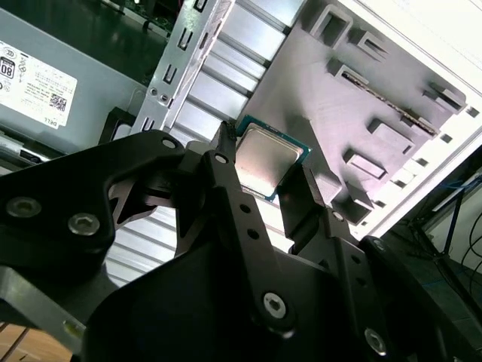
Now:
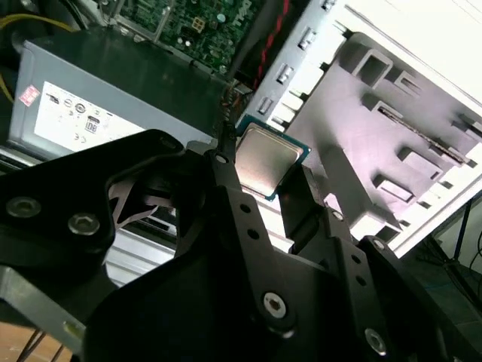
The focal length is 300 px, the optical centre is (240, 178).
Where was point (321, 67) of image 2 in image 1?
[283, 31]
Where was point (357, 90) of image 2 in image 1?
[321, 56]
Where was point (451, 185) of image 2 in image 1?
[426, 163]
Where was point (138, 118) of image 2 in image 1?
[56, 60]
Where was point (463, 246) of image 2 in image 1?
[454, 240]
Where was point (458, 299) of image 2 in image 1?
[450, 295]
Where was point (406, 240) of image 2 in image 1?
[381, 221]
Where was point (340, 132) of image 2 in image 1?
[306, 102]
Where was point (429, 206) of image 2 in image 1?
[404, 185]
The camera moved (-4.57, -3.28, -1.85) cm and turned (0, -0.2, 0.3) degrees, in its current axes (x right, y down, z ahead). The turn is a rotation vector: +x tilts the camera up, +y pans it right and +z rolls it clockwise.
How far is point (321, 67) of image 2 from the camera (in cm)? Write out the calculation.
Same point in image 1: (283, 31)
Lens distortion: small
Without the rotation = (283, 31) rotated by (0, 0.2, -0.3) degrees = (283, 31)
Shift in x = 283 - 321 = -38 px
Pixels from centre = 283 - 240 = 43 px
Depth = (focal length * move right - pixels from centre * move ahead) / shift = (300 * (-4.57) - 43 * (-1.85)) / (-38) = (-1371 - (-79.55)) / (-38) = -1291.45 / (-38) = 34.0 cm
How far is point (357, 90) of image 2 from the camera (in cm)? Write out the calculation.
Same point in image 1: (321, 56)
Lens distortion: small
Without the rotation = (321, 56) rotated by (0, 0.2, -0.3) degrees = (321, 55)
Shift in x = 321 - 357 = -36 px
Pixels from centre = 321 - 240 = 81 px
Depth = (focal length * move right - pixels from centre * move ahead) / shift = (300 * (-4.57) - 81 * (-1.85)) / (-36) = (-1371 - (-149.85)) / (-36) = -1221.15 / (-36) = 33.9 cm
